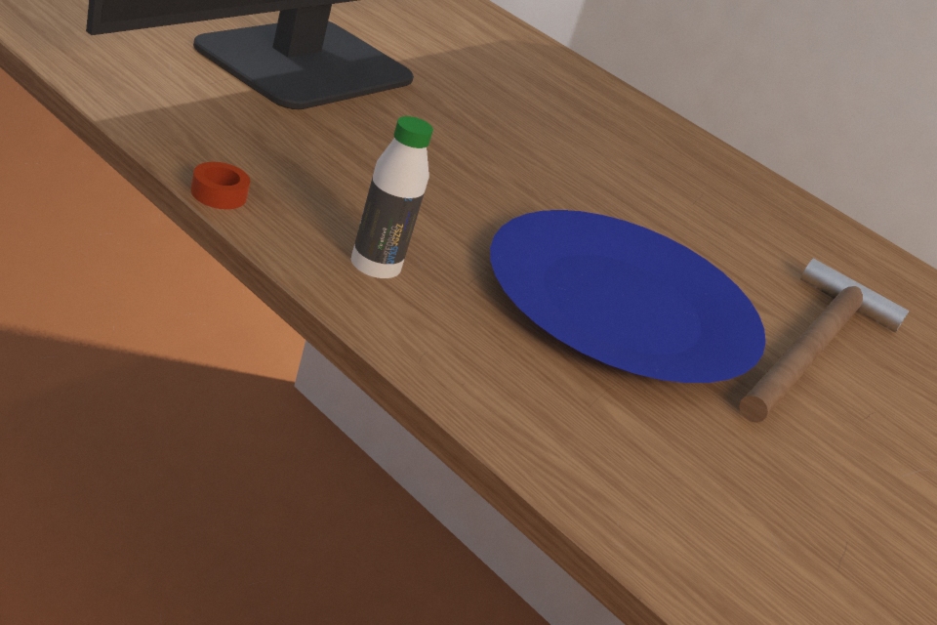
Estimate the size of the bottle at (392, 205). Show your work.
Physical span ≈ 14.3 cm
Endpoints: (373, 276), (416, 118)
Span in the image = sqrt((416 - 373)^2 + (276 - 118)^2) = 164 px
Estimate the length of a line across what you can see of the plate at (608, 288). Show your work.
Physical span ≈ 26.7 cm
Endpoints: (494, 237), (762, 356)
Span in the image = sqrt((762 - 494)^2 + (356 - 237)^2) = 293 px
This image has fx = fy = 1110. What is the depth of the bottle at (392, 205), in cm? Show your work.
Distance from the camera = focal length * physical span / span in the image = 1110 * 14.3 / 164 = 96.8 cm
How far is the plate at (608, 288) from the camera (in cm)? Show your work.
Distance from the camera = focal length * physical span / span in the image = 1110 * 26.7 / 293 = 101.2 cm
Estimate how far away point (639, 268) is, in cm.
110.5
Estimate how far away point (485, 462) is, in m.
0.81
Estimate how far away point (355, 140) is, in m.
1.17
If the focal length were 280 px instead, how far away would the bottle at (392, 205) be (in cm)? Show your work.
Distance from the camera = focal length * physical span / span in the image = 280 * 14.3 / 164 = 24.4 cm
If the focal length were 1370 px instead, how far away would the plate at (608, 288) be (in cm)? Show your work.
Distance from the camera = focal length * physical span / span in the image = 1370 * 26.7 / 293 = 124.8 cm
